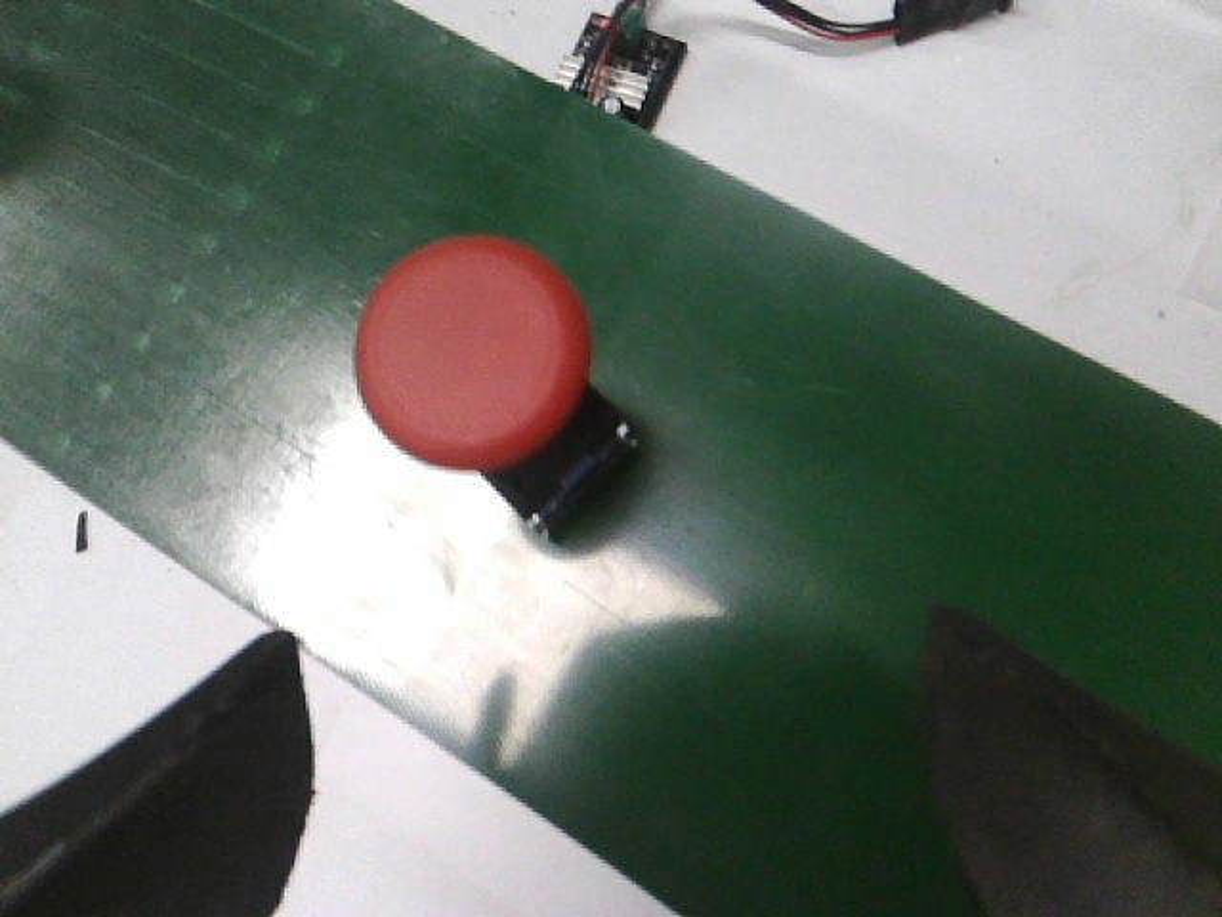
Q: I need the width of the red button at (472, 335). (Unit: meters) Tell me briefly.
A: For the red button at (472, 335), the width is 0.036 metres.
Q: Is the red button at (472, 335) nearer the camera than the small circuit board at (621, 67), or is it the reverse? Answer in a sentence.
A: Measured from the camera, the closer of the red button at (472, 335) and the small circuit board at (621, 67) is the red button.
